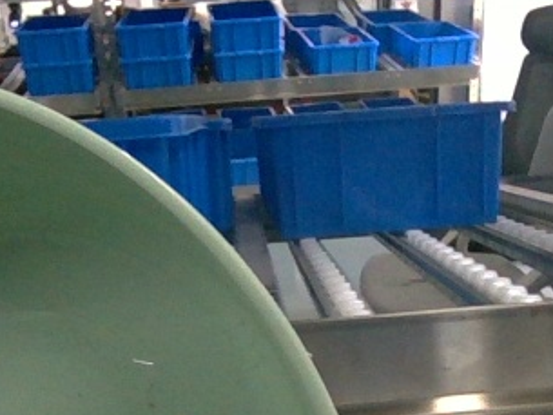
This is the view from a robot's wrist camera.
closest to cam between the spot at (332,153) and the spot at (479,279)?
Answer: spot at (479,279)
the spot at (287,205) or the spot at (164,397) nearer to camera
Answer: spot at (164,397)
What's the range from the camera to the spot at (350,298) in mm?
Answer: 691
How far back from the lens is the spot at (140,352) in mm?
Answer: 113
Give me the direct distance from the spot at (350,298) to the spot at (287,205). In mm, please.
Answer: 366
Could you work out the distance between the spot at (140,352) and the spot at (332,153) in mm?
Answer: 928
